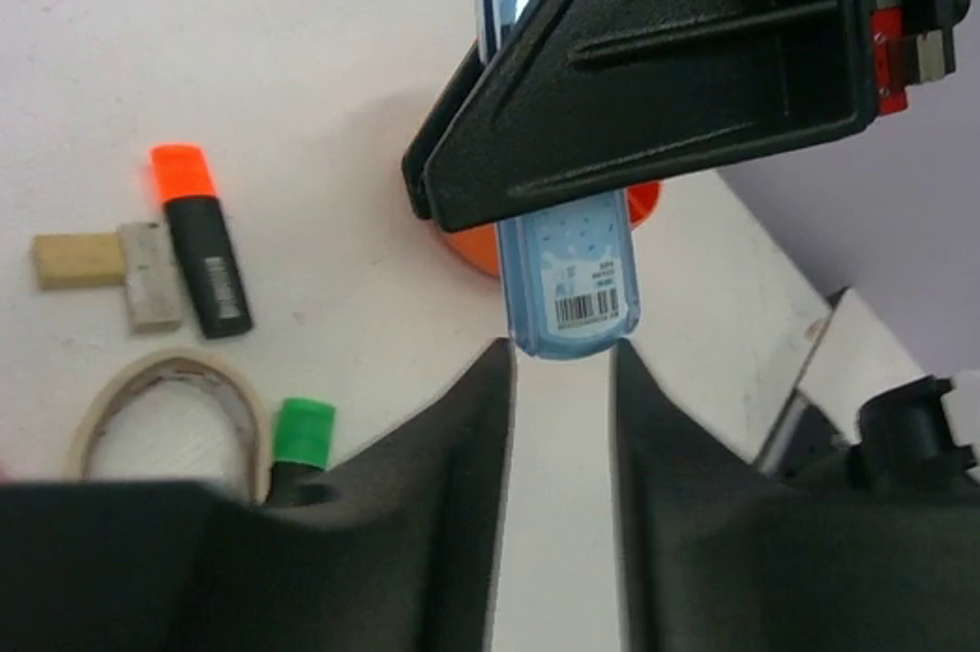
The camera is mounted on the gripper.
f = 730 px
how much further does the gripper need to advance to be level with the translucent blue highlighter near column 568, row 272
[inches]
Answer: 0.4 in.
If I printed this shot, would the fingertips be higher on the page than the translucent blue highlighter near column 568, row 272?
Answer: No.
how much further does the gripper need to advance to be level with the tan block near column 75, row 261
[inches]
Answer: 5.4 in.
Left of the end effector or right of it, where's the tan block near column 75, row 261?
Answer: Left.
